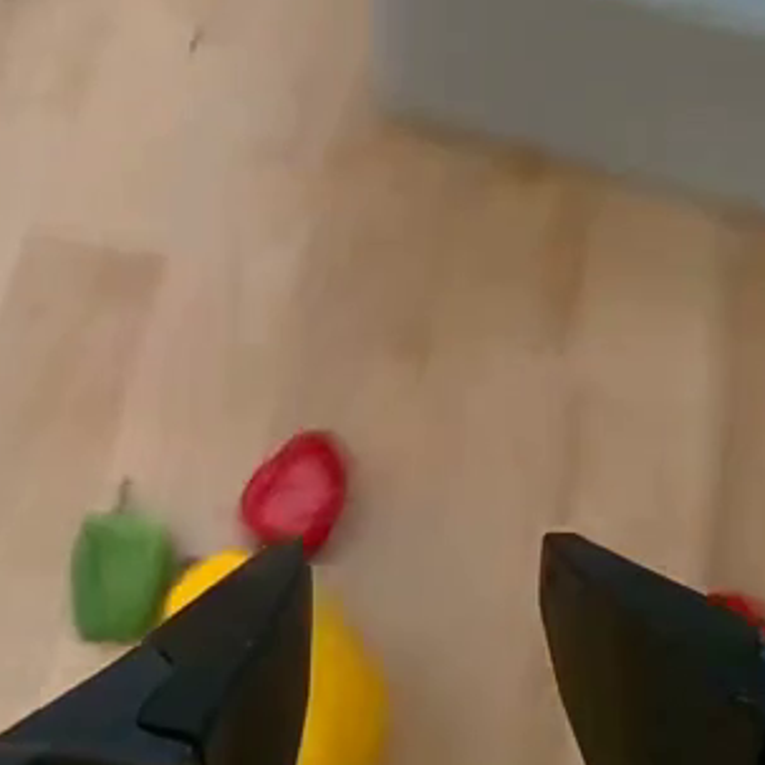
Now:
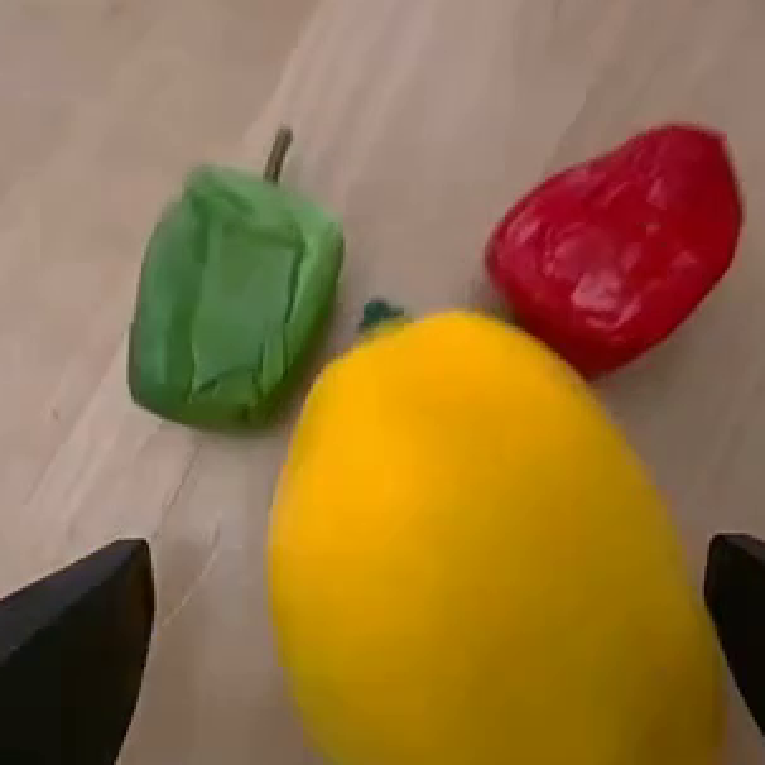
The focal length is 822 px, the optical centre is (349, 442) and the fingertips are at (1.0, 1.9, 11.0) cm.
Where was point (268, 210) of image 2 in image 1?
[126, 529]
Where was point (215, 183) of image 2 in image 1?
[96, 523]
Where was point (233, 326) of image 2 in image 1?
[122, 589]
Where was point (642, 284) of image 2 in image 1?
[309, 509]
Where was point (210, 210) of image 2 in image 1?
[97, 538]
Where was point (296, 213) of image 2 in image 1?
[140, 525]
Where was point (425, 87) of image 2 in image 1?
[191, 435]
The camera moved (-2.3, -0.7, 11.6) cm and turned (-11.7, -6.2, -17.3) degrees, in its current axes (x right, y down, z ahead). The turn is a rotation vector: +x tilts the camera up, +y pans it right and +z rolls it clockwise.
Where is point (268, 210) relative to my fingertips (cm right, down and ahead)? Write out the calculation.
Match in image 1: (126, 529)
Lens distortion: small
With the camera's turn undone = (126, 529) rotated by (11.7, 6.2, 17.3) degrees = (227, 307)
Parallax in y = 307 - 210 = 97 px
Pixels from centre = 307 - 442 = -135 px
Depth = (focal length * move down - pixels from centre * move ahead) / parallax = (822 * (-0.7) - (-135) * 11.6) / 97 = (-575.4 - (-1566)) / 97 = 990.6 / 97 = 10.2 cm
Right of the camera = (x - centre x) * depth / focal length = (268 - 349) * 10.2 / 822 = -1.0 cm
Down from the camera = (y - centre y) * depth / focal length = (210 - 442) * 10.2 / 822 = -2.9 cm
Offset = (right, down, depth) - fingertips = (-1.0, -2.9, 10.2) - (1.0, 1.9, 11.0) = (-2.0, -4.8, -0.8) cm
Between the fingers? no
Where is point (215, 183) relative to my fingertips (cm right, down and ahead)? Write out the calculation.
Match in image 1: (96, 523)
Lens distortion: small
With the camera's turn undone = (96, 523) rotated by (11.7, 6.2, 17.3) degrees = (200, 292)
Parallax in y = 292 - 183 = 109 px
Pixels from centre = 292 - 442 = -150 px
Depth = (focal length * move down - pixels from centre * move ahead) / parallax = (822 * (-0.7) - (-150) * 11.6) / 109 = (-575.4 - (-1740)) / 109 = 1164.6 / 109 = 10.7 cm
Right of the camera = (x - centre x) * depth / focal length = (215 - 349) * 10.7 / 822 = -1.7 cm
Down from the camera = (y - centre y) * depth / focal length = (183 - 442) * 10.7 / 822 = -3.4 cm
Offset = (right, down, depth) - fingertips = (-1.7, -3.4, 10.7) - (1.0, 1.9, 11.0) = (-2.7, -5.3, -0.3) cm
Between the fingers? no
